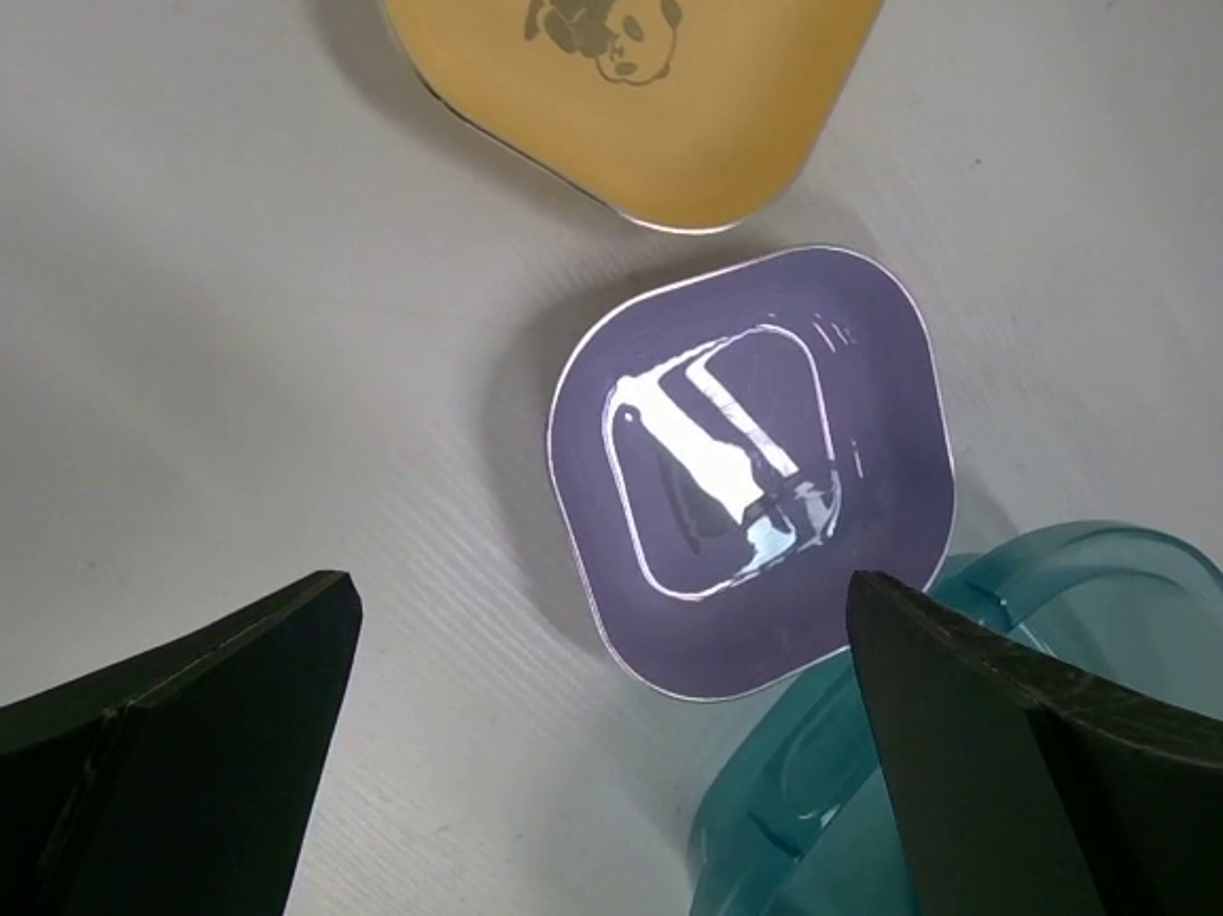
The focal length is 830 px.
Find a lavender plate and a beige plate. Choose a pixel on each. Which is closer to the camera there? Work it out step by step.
Lavender plate: at (749, 448), depth ≈ 31.2 cm
Beige plate: at (679, 94), depth ≈ 27.5 cm
Comparison: 27.5 < 31.2
Closer to the camera: beige plate
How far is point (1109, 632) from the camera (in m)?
0.351
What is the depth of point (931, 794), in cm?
11.1
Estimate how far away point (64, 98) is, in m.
0.226
